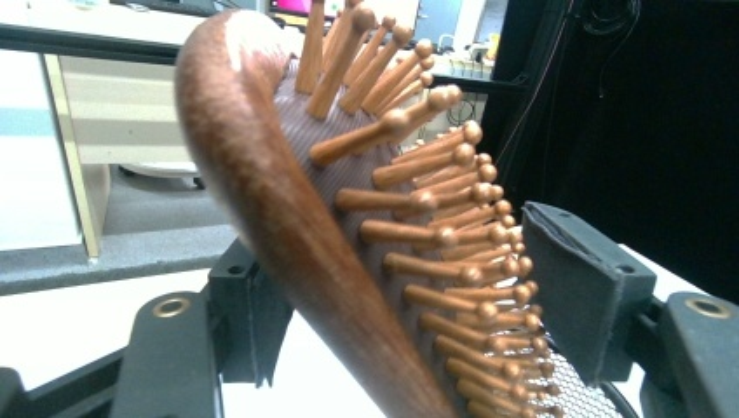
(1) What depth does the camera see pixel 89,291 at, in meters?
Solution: 0.30
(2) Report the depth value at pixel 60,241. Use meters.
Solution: 1.14
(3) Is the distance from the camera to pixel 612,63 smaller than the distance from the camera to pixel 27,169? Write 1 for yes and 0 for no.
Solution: 0
